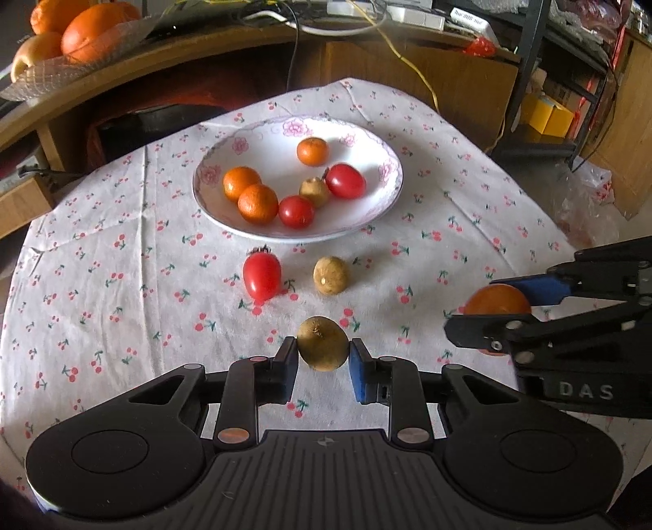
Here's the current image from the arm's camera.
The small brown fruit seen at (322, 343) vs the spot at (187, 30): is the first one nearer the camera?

Yep.

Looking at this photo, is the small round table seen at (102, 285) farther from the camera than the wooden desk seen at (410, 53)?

Nope.

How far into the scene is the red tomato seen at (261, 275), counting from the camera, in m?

Roughly 0.199 meters from the viewpoint.

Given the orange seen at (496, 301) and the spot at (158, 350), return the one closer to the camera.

The orange seen at (496, 301) is in front.

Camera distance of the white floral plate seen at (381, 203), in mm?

237 millimeters, roughly.

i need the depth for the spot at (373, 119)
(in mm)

Close to 365 millimeters.

